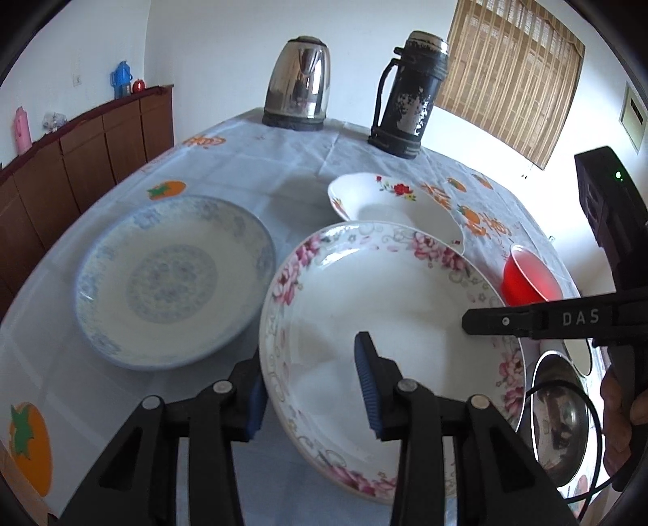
Distance from camera to pixel column 131, row 158: does it exceed 890 mm? True or false?
True.

Does the camera see pixel column 357, row 153 from a shorter distance than pixel column 126, row 277? True or false?
False.

Could you figure out which of pixel column 473, row 300 and pixel column 214, row 409 is farther away?
Pixel column 473, row 300.

how far away is pixel column 528, row 254 from the camera in this shot
Roughly is fine.
264 mm.

How far away does pixel column 423, row 359 sit from the point where this was shot? Roughly is fine.
145 mm.

If you stretched a string from pixel column 131, row 158 straight to pixel column 473, row 300, how long would it be? Roughly is fine.
2342 mm.

Between pixel column 126, row 277 and pixel column 214, row 409, what's the distance? Roughly is fine.
178 mm.

